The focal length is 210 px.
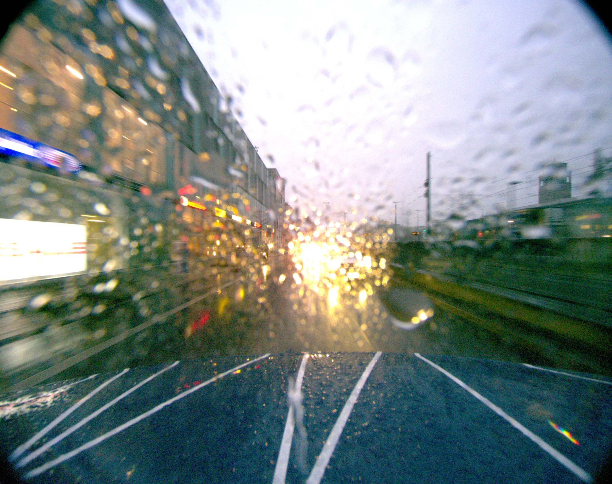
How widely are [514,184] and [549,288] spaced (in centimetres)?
754

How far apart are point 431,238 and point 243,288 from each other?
18.7m

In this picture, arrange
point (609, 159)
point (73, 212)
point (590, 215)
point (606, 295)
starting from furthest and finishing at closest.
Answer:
point (609, 159) → point (590, 215) → point (606, 295) → point (73, 212)

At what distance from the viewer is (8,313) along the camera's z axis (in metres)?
5.00

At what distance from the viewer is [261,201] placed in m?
40.2

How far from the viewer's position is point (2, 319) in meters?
5.02

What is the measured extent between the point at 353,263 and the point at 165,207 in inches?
504

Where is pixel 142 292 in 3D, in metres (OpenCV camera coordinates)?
(-5.89, 1.72, 7.66)

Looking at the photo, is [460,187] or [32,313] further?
[460,187]

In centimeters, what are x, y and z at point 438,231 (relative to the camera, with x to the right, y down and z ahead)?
(1236, -122, 2024)

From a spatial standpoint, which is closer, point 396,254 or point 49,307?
point 49,307

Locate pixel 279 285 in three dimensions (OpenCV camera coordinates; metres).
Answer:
(-1.11, 1.64, 8.57)

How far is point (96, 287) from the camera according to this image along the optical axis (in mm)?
5703

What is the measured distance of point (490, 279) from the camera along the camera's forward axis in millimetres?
10999

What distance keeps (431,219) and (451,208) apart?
4256mm

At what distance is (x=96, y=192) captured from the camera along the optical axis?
19.0ft

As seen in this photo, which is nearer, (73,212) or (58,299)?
(58,299)

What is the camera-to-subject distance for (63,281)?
8496 millimetres

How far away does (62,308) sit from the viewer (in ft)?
16.0

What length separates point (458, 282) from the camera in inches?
526

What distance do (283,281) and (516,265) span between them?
34.8 ft

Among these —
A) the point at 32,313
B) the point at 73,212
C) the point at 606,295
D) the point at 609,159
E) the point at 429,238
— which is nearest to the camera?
the point at 32,313

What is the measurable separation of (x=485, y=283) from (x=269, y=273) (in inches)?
575
